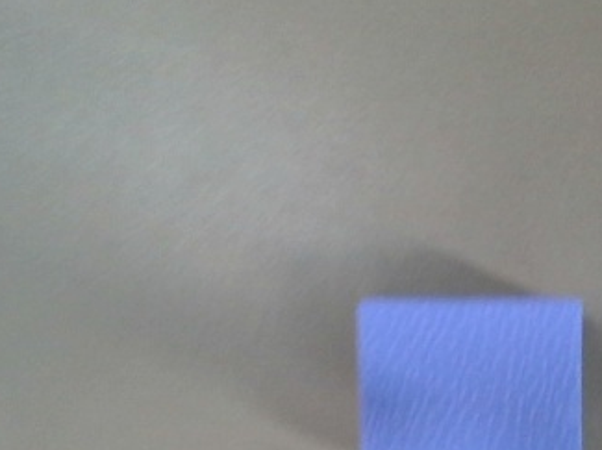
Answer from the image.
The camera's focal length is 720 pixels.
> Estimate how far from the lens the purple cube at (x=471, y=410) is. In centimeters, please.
approx. 18.7 cm
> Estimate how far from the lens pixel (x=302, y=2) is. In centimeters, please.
approx. 26.3 cm
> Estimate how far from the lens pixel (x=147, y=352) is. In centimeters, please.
approx. 26.1 cm
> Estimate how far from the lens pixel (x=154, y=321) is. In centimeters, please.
approx. 26.2 cm
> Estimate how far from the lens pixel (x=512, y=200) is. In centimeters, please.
approx. 24.6 cm
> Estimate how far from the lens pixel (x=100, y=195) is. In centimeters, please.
approx. 26.8 cm
